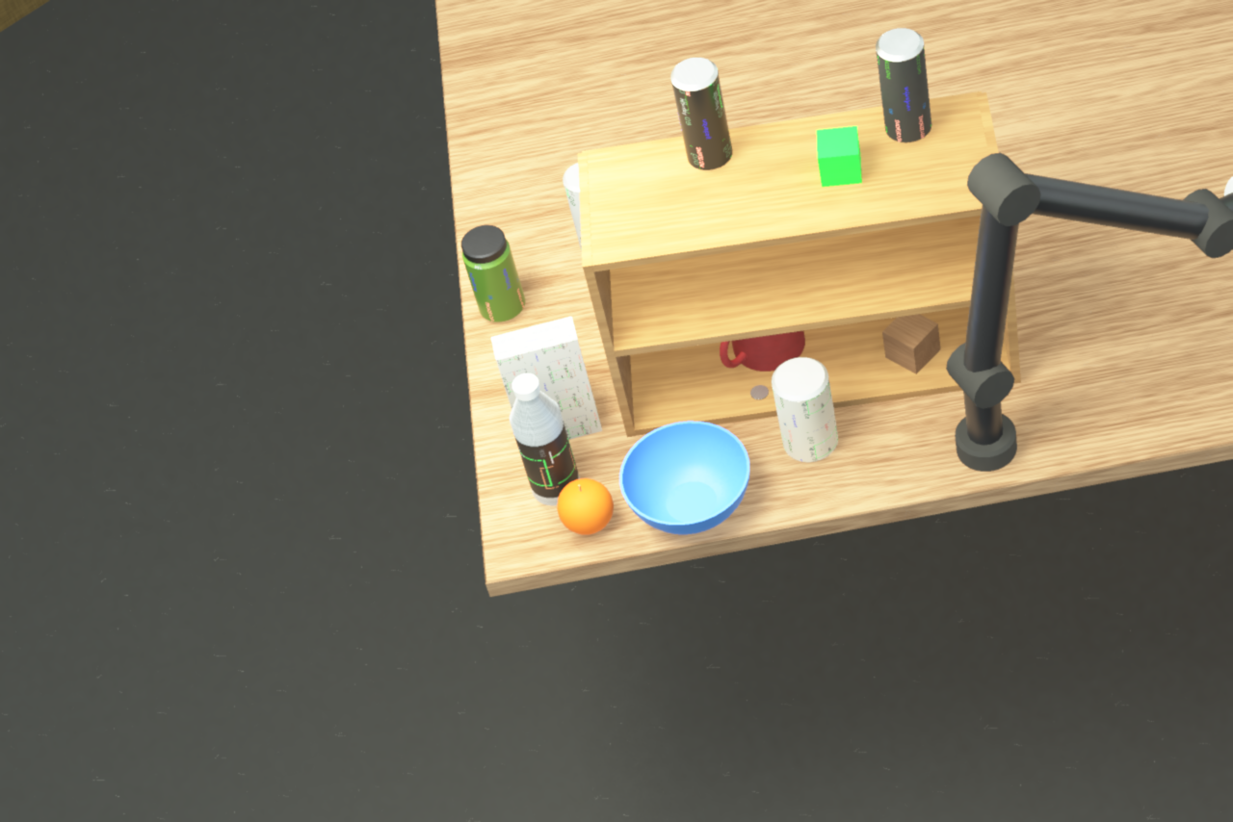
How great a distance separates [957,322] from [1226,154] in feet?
1.426

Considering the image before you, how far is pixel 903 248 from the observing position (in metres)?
2.917

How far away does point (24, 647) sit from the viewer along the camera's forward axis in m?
4.005

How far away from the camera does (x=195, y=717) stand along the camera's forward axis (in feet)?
12.659

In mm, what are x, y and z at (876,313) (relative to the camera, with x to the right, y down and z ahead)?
(299, -113, 2860)

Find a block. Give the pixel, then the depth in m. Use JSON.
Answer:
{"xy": [911, 342], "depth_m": 2.955}

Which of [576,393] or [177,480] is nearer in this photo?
[576,393]

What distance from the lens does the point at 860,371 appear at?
3.002 metres

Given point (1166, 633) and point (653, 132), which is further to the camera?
point (1166, 633)

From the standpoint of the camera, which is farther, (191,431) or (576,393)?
(191,431)

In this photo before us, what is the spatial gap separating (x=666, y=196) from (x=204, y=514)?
5.072 feet

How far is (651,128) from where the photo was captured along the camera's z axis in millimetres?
3351

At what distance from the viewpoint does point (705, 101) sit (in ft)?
9.049

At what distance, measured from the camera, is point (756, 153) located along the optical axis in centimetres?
284.9

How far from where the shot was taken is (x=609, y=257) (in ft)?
9.130

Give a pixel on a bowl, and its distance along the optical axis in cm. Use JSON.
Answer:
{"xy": [685, 476], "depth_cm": 295.0}

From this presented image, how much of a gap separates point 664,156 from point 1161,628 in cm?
125.5

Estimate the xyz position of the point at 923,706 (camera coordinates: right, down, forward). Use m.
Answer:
(0.452, 0.435, 3.650)

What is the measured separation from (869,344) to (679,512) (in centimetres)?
32.7
